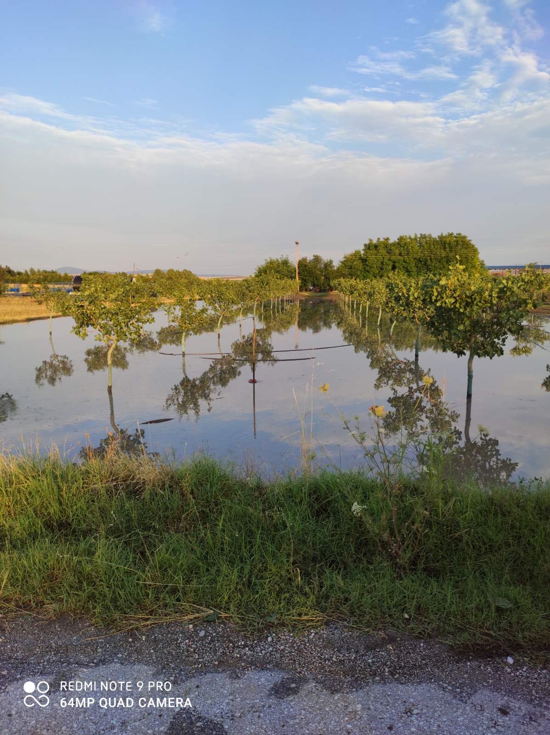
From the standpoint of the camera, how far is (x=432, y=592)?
330cm

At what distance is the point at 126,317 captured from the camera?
12.9m

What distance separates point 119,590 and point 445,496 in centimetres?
271

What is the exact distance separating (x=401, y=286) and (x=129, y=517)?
13615 millimetres

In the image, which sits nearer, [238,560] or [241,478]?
[238,560]

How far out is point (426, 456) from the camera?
17.2 ft

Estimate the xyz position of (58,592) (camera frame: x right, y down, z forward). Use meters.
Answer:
(-1.48, 1.54, 3.39)

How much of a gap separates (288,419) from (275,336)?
15.6m

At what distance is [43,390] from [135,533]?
33.4 ft

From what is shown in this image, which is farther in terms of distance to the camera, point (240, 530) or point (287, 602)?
point (240, 530)

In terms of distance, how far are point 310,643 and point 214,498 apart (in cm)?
195

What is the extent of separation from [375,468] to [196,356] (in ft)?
42.4

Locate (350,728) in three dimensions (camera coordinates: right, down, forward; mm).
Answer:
(357, 1700, 2336)

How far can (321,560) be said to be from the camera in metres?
3.80

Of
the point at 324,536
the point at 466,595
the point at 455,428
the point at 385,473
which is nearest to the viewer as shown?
the point at 466,595

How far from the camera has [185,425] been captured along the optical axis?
391 inches

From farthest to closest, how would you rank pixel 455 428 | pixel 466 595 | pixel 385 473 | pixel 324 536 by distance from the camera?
pixel 455 428
pixel 385 473
pixel 324 536
pixel 466 595

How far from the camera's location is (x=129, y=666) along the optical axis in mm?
2779

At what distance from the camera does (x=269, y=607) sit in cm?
322

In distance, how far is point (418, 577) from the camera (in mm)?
3492

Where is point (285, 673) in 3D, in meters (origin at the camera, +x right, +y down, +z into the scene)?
(0.06, 1.68, 2.72)

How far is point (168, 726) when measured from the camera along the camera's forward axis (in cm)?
238

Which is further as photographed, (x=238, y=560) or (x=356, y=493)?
(x=356, y=493)
